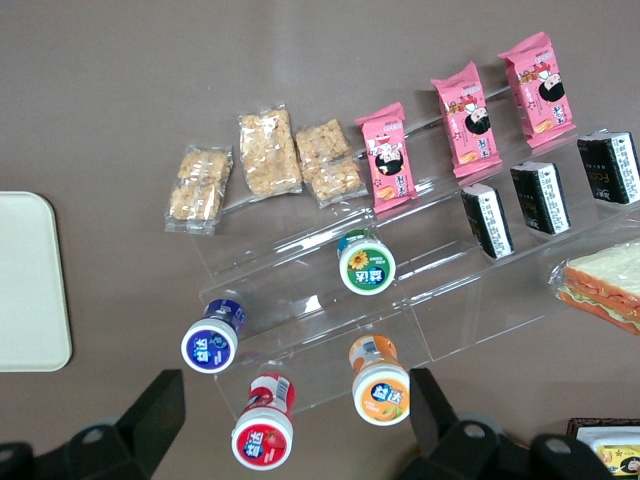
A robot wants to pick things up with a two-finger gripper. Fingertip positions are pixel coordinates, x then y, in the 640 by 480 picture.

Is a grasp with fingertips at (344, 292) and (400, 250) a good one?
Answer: Yes

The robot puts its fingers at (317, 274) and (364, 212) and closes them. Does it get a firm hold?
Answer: No

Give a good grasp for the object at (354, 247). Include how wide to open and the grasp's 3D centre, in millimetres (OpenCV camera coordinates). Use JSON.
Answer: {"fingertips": [[331, 276], [396, 245]], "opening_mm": 76, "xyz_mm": [42, 22, 412]}

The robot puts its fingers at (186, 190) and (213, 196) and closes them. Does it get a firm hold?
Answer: No

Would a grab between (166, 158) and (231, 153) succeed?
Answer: No

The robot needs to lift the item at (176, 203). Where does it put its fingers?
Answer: [[168, 188], [231, 198]]

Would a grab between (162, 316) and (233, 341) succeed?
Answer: No

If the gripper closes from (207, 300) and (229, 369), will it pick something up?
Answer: No

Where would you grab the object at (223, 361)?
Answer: [[186, 320], [238, 359]]

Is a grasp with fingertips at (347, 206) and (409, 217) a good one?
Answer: No

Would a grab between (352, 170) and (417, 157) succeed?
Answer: Yes

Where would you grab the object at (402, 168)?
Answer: [[359, 170], [410, 157]]

